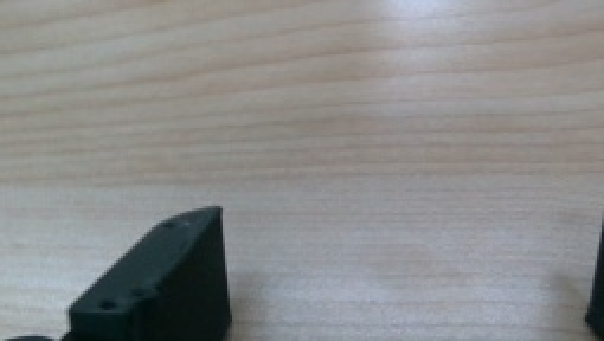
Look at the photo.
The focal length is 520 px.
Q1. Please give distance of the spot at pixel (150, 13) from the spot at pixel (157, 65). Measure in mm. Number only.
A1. 21

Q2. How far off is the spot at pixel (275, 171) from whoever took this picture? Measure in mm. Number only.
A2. 123

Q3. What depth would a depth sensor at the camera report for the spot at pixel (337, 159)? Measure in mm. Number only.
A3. 123

